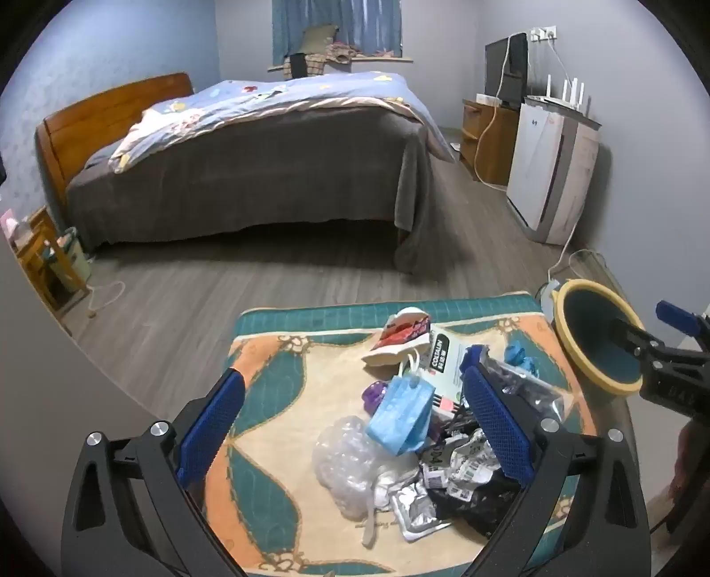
Q: Which is closer: the spot at pixel (178, 396), the blue face mask at (402, 415)? Reply in plain English.
A: The closer one is the blue face mask at (402, 415).
Q: Which has the larger depth value, the spot at pixel (420, 155) or the spot at pixel (540, 155)? Reply in plain English.
A: That would be the spot at pixel (540, 155).
Q: The spot at pixel (479, 182) and the spot at pixel (184, 93): which of them is farther from the lens? Reply in plain English.
A: The spot at pixel (184, 93) is deeper.
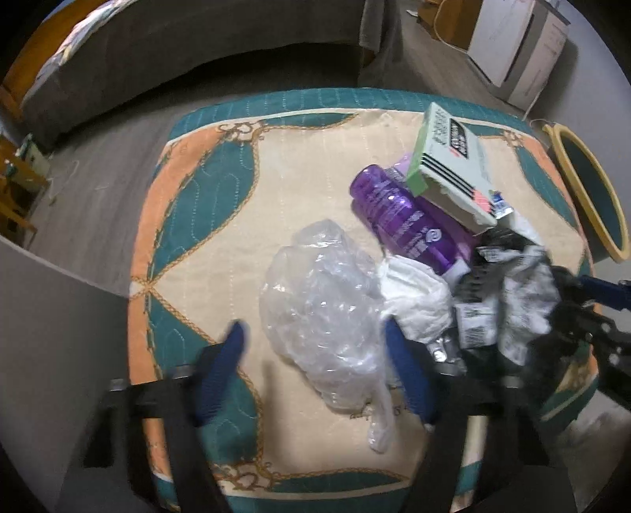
Q: Which is closer: the spot at pixel (489, 141), the purple bottle at (402, 221)? Reply in plain English.
A: The closer one is the purple bottle at (402, 221).
Q: Which has the larger depth value, the spot at pixel (426, 98) or the spot at pixel (239, 350)? Reply in plain English.
A: That would be the spot at pixel (426, 98).
Q: The spot at pixel (380, 59) and the patterned cloth-covered table at (205, 190): which of them is farther from the lens? Reply in plain English.
A: The spot at pixel (380, 59) is deeper.
